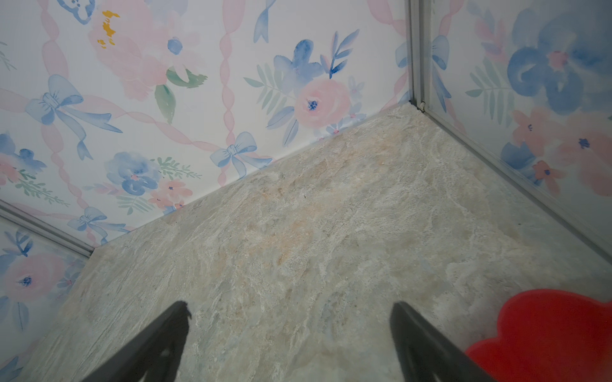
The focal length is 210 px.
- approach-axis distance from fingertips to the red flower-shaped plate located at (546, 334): 2.6 inches.
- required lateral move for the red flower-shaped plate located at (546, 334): Right.
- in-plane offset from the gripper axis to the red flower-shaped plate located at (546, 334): 9.6 inches to the right / 4.7 inches down.
